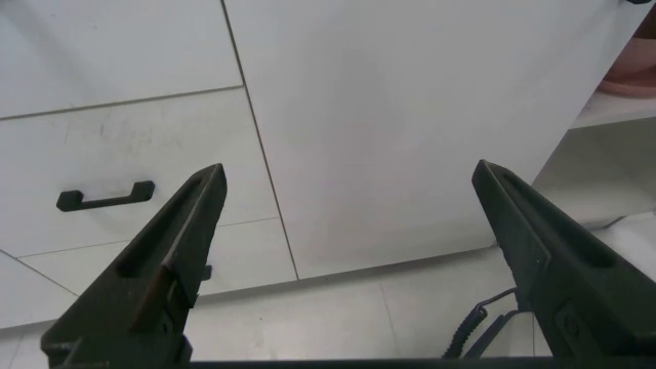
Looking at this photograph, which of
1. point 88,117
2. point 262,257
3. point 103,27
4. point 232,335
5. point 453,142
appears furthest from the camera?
point 232,335

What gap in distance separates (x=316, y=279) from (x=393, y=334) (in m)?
0.20

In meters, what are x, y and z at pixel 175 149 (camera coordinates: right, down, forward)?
(-0.150, -0.040, 0.336)

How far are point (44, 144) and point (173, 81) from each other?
0.14 meters

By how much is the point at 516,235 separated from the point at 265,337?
67.0 centimetres

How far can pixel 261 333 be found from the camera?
683mm

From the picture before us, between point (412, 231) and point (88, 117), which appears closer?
point (88, 117)

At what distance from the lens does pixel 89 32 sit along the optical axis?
0.24 meters

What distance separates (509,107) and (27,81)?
0.45 meters

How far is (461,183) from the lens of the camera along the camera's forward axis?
0.48 m

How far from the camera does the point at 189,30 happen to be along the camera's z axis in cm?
24.6

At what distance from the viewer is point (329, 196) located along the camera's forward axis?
443mm

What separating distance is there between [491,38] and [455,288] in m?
0.57

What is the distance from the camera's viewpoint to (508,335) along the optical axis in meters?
0.66

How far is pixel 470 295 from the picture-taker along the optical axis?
0.71 meters

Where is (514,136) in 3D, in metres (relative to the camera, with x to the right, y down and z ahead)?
(0.234, -0.065, 0.416)

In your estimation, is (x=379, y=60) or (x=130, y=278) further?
(x=379, y=60)

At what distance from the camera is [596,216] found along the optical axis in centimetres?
68.6

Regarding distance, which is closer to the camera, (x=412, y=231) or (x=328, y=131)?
(x=328, y=131)

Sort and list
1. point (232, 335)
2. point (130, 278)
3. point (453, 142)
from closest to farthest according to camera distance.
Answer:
point (130, 278), point (453, 142), point (232, 335)

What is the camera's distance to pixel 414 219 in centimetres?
53.7

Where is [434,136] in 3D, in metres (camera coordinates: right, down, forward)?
(0.124, -0.060, 0.387)

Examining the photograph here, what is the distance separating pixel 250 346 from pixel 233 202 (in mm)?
390
